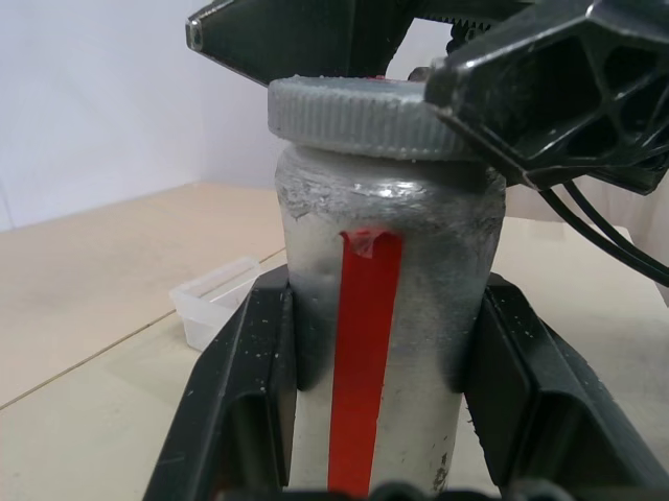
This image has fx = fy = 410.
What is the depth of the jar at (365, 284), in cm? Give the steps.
Physical size ≈ 3.4 cm
Edge pixels: (293, 289), (486, 278)
Apparent size = √((486 − 293)² + (289 − 278)²) = 193 px
Distance from the camera = focal length × physical size ÷ apparent size = 410 × 3.4 ÷ 193 = 7.2 cm
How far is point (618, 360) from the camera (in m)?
0.279
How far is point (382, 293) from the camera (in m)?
0.065
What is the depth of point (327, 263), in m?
0.068
